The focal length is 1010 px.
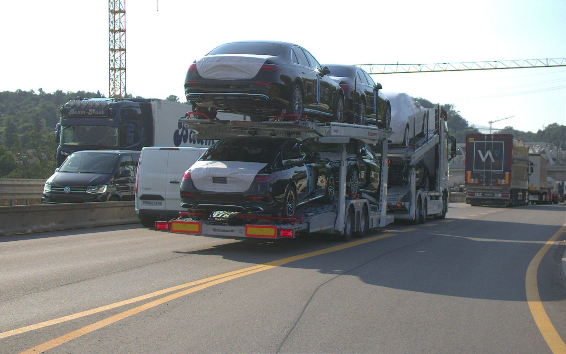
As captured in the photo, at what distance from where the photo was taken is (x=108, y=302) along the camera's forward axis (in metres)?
10.9

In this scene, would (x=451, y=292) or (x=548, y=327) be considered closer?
(x=548, y=327)

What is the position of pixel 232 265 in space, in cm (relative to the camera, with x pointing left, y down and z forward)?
(73, 138, 1529)

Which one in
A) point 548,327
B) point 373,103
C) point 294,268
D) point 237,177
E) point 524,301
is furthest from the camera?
point 373,103

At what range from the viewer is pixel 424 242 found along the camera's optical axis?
21477mm

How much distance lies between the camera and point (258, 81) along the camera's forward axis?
54.5 feet

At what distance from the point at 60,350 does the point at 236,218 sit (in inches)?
423

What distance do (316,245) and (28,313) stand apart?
33.3ft

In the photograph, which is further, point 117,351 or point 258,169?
point 258,169

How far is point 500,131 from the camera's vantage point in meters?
55.6

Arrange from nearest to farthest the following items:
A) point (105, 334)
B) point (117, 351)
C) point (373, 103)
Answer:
1. point (117, 351)
2. point (105, 334)
3. point (373, 103)

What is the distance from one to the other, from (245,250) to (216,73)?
314 centimetres

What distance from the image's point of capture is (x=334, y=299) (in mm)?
11547

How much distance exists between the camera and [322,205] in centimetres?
2046

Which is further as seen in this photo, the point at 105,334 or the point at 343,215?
the point at 343,215

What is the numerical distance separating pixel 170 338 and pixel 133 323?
3.10 ft

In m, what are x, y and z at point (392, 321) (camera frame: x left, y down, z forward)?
(-1.09, 1.44, 9.88)

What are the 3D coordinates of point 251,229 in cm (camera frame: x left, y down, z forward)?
(49, 93, 1671)

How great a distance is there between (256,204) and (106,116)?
55.8 feet

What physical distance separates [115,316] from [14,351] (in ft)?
6.58

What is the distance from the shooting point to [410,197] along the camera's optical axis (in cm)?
2758

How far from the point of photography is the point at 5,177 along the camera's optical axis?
36.2 meters

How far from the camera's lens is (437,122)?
34.2 meters
